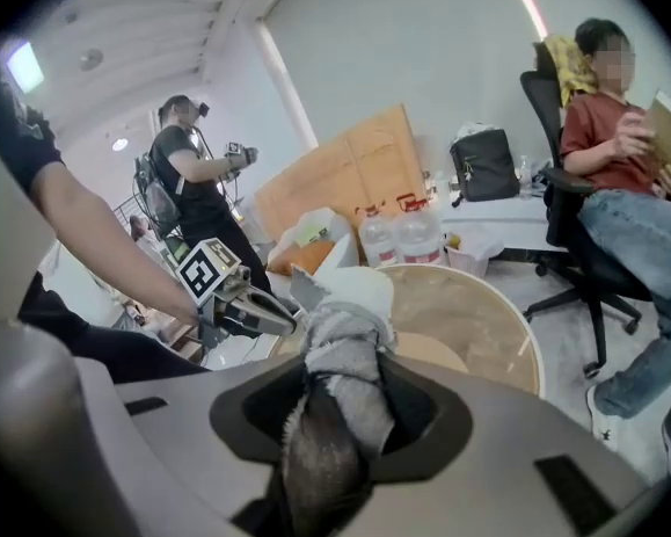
1. need distance the bunched grey-white cloth near <340, 358> to the white plate near <355, 287>
Use cm. No need to be exact.
5 centimeters
2. Say whether the white plate near <355, 287> is located less than 4.6 centimeters from the camera that shot this. Write 1 for yes and 0 for no.
0
3. Checking: how far is the grey cloth near <340, 331> from my camera right now (cm)? No need to be exact.
10 centimeters
4. Of the two, the bunched grey-white cloth near <340, 358> and the spot at pixel <415, 268>, which one is farther back?
the spot at pixel <415, 268>
5. From where this photo was taken, how far away is the spot at pixel <296, 118> (cm)? No need to be exact.
146 centimeters
6. Which is nearer to the camera, would you say: the spot at pixel <330, 147> or the spot at pixel <277, 116>?
the spot at pixel <330, 147>
